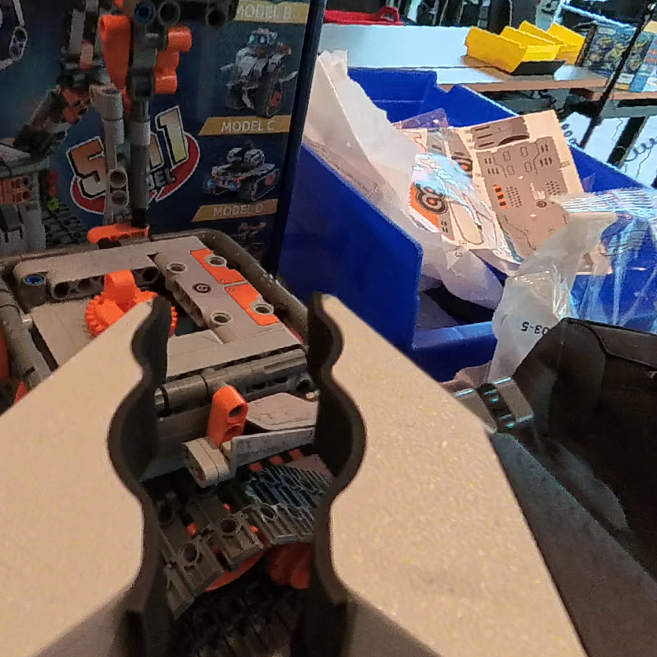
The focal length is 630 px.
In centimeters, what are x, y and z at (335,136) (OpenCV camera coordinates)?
(0.0, -10.8, 37.9)

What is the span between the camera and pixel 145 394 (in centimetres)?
9.9

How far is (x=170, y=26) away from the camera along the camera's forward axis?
19.9 cm

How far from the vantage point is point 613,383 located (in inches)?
12.42

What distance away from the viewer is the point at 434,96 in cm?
58.6

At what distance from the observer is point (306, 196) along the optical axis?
39.1cm

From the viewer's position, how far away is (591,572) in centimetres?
7.6

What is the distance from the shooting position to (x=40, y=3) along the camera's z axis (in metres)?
0.230

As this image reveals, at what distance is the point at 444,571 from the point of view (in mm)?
74

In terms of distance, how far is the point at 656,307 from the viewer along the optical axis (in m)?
0.372
